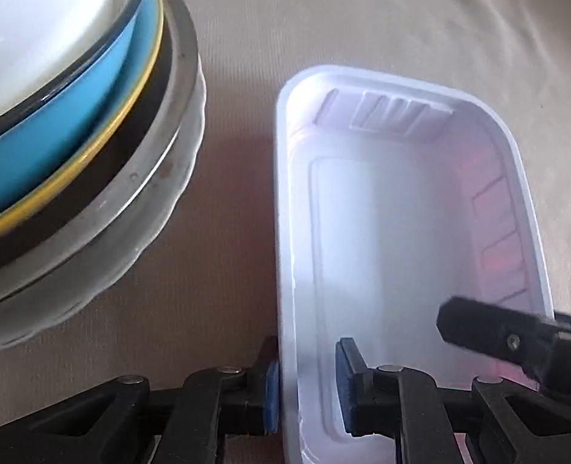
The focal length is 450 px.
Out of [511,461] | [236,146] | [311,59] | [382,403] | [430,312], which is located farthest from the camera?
[311,59]

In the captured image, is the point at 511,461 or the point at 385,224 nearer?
the point at 511,461

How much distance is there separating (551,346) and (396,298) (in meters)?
0.07

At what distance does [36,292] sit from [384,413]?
0.10 m

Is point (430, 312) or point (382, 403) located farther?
point (430, 312)

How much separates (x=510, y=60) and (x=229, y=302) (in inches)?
11.17

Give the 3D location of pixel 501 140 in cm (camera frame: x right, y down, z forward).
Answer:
(9.3, -4.0, 17.8)

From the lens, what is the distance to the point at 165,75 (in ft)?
0.42

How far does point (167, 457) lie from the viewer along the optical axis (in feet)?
0.22

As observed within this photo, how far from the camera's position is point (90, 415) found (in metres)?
0.08

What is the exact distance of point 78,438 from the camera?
0.07m

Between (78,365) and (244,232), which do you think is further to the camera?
(244,232)

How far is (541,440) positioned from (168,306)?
13.7 cm

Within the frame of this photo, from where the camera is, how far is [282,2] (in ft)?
0.85

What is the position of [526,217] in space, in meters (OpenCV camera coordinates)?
(0.097, -0.006, 0.165)

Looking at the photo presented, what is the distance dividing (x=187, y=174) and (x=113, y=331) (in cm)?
6.6

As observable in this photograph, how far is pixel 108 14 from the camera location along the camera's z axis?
9.7 cm

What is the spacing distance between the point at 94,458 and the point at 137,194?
0.08 meters

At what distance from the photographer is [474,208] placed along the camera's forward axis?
0.628 feet

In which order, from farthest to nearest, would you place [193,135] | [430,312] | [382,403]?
[430,312] → [193,135] → [382,403]

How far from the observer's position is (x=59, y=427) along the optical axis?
74mm

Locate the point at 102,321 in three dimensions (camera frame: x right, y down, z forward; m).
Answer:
(-0.069, 0.033, 0.160)

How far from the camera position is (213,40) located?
0.756ft
